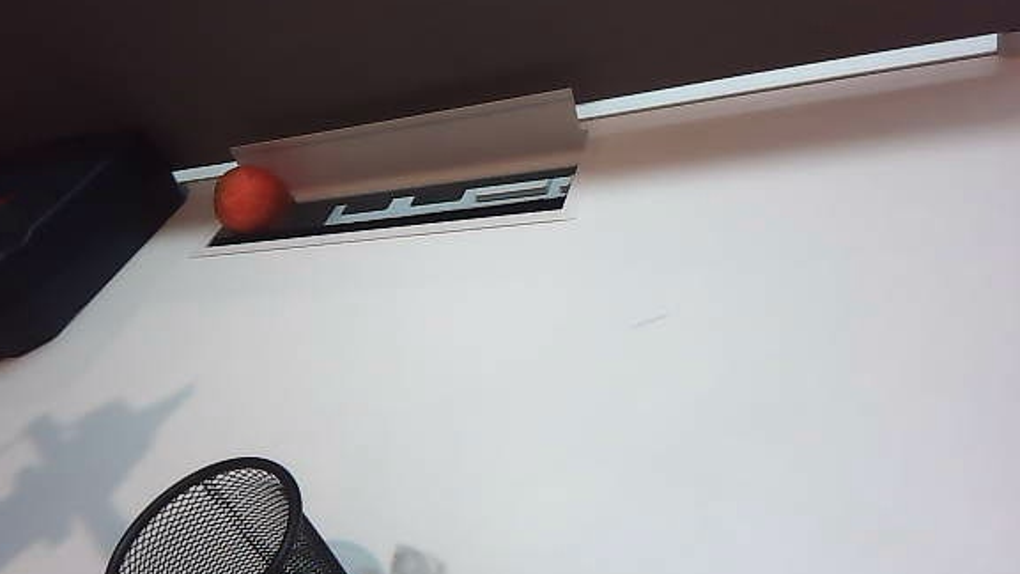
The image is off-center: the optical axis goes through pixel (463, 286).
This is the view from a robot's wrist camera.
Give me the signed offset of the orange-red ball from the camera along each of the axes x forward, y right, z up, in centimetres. (77.1, -20.4, 8.6)
